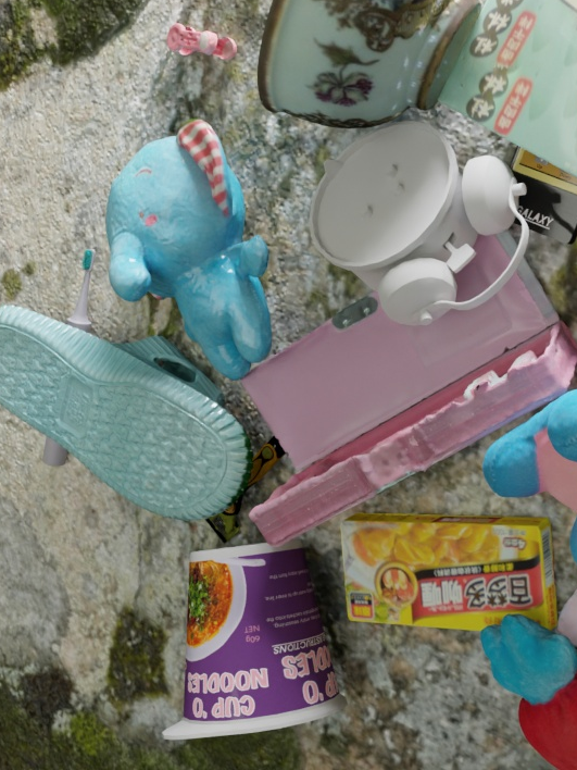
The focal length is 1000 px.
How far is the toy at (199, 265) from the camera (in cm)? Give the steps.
Edges: (138, 150), (243, 377)
Real span ≈ 17.9 cm
Span in pixels = sqrt((243 - 138)^2 + (377 - 150)^2) = 250 px
Distance = focal length * real span / span in pixels = 1000 * 17.9 / 250 = 71.6 cm
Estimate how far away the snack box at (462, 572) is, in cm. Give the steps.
Edges: (342, 569), (554, 575)
Real span ≈ 14.8 cm
Span in pixels = sqrt((554 - 342)^2 + (575 - 569)^2) = 212 px
Distance = focal length * real span / span in pixels = 1000 * 14.8 / 212 = 69.8 cm
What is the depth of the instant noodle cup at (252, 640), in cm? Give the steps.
Edges: (252, 544), (252, 733)
Real span ≈ 13.7 cm
Span in pixels = 733 - 544 = 189 px
Distance = focal length * real span / span in pixels = 1000 * 13.7 / 189 = 72.5 cm
